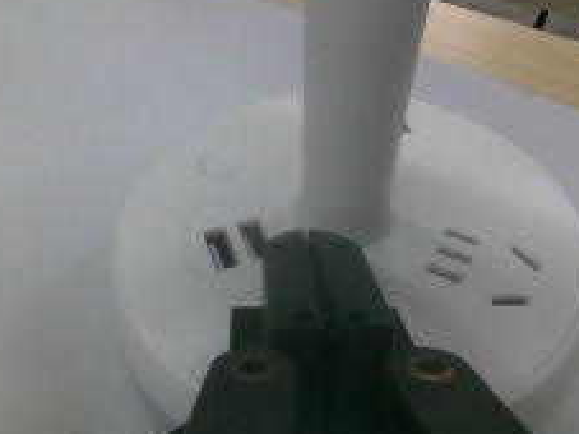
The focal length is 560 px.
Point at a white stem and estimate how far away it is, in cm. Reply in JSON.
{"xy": [363, 82], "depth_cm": 10.1}
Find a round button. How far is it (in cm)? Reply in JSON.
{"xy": [218, 167], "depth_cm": 15.0}
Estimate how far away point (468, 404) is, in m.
0.063
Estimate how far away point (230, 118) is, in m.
0.166
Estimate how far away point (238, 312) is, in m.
0.095
